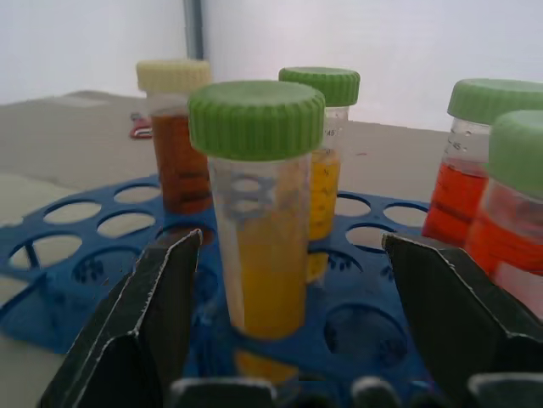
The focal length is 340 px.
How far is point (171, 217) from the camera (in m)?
0.183
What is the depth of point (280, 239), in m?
0.097
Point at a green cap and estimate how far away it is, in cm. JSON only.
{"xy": [248, 121], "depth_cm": 7.7}
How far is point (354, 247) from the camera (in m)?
0.164
